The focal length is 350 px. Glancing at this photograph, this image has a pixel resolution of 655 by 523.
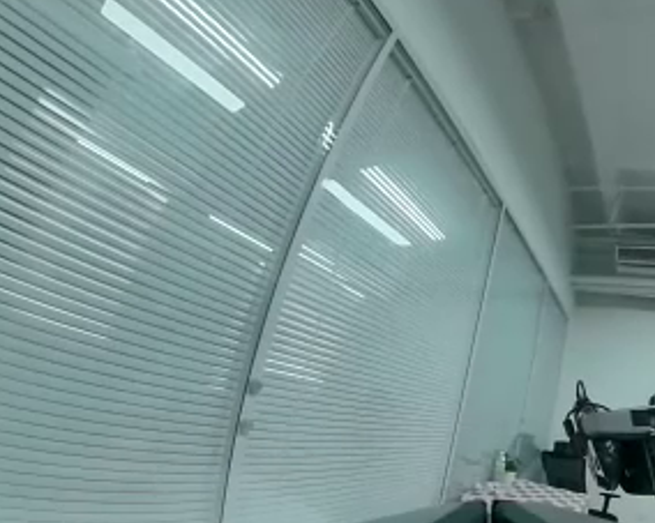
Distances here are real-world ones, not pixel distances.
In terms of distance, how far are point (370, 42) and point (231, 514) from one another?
1.64 meters

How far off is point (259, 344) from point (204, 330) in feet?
0.50

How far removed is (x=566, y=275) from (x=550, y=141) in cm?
153.2

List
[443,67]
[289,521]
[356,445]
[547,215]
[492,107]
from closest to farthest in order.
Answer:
[289,521] → [356,445] → [443,67] → [492,107] → [547,215]

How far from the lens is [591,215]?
3194mm

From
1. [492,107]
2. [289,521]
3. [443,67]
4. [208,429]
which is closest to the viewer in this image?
[208,429]

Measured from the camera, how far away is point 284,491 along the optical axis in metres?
1.02

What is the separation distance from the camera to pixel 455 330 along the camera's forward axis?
173.4 cm

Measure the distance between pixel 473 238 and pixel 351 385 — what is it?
1.13 m

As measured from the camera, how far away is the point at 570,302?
3.52 m

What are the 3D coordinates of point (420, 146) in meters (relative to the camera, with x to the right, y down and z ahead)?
(0.382, -0.524, 1.541)

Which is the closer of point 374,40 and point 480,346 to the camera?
point 374,40

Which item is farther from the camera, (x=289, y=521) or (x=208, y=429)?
(x=289, y=521)

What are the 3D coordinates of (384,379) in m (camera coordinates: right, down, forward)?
(0.206, 0.470, 1.363)

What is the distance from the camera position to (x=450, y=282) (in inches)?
67.40

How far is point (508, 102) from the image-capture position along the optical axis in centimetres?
205.3

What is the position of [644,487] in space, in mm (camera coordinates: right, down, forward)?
(337, 256, 223)

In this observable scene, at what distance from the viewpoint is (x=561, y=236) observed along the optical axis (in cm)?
302.3

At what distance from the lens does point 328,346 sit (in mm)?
1192

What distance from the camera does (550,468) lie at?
2.77 m

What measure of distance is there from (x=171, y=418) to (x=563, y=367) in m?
4.25

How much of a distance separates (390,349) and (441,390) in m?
0.49

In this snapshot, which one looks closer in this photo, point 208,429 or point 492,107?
point 208,429
